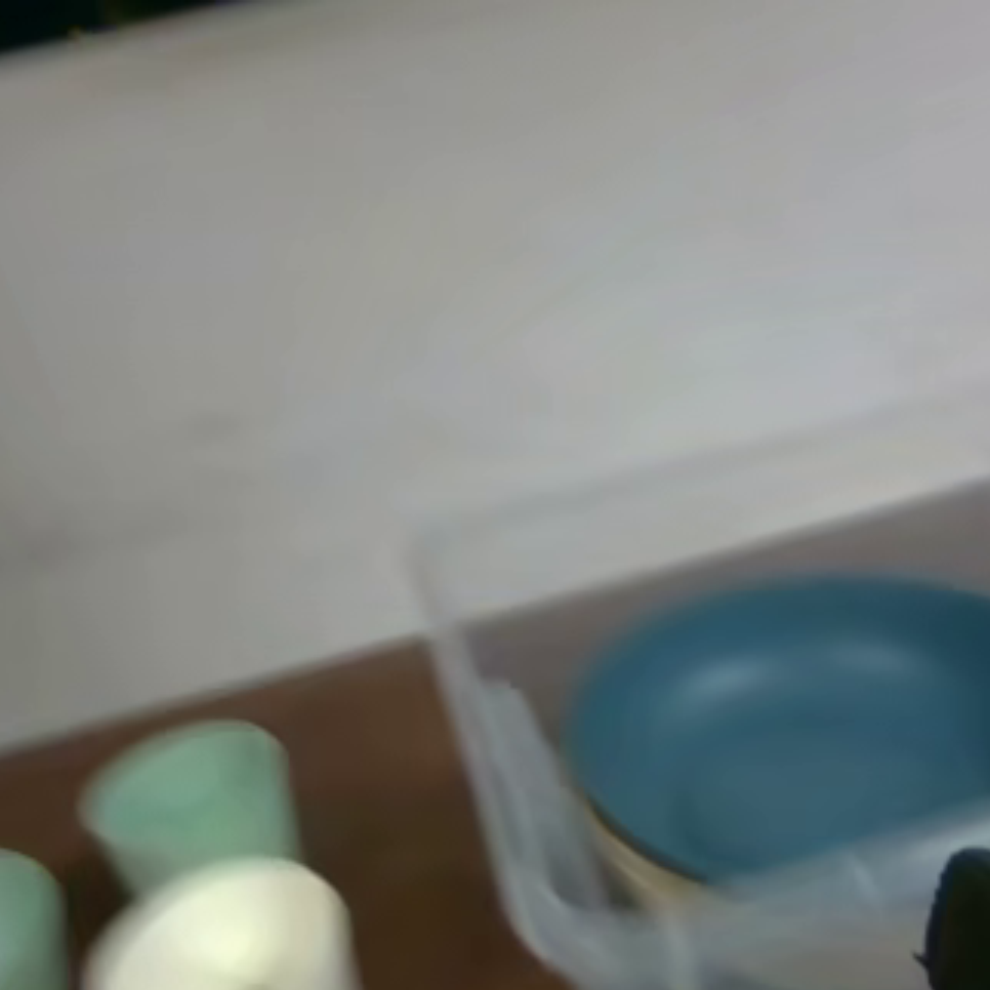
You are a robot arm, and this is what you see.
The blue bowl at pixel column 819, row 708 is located 379 mm from the end effector's fingertips.
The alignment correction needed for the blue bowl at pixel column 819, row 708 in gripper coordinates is 157 mm to the right and 181 mm down.
